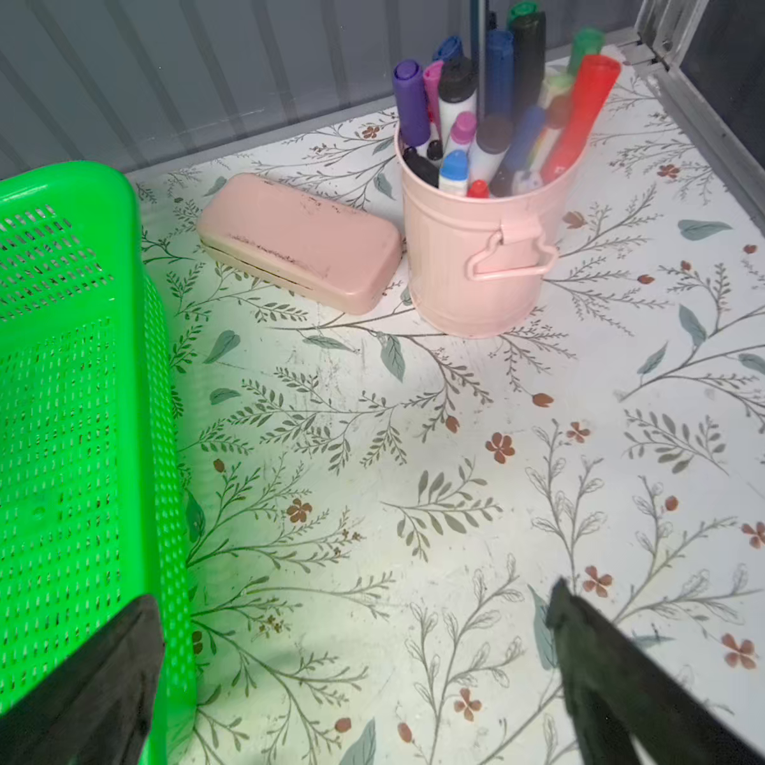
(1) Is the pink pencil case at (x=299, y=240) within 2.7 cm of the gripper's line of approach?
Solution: no
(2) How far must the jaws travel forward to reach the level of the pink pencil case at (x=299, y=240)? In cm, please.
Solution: Around 26.4 cm forward.
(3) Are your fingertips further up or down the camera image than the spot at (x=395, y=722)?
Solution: The fingertips are further up in the camera image.
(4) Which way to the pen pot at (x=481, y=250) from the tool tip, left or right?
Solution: That's right.
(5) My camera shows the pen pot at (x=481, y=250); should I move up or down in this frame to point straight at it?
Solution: In the picture, up.
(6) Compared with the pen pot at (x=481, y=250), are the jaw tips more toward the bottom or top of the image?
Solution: The jaw tips are closer to the bottom edge than the pen pot at (x=481, y=250).
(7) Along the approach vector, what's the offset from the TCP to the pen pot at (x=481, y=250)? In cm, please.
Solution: The pen pot at (x=481, y=250): 16.4 cm.
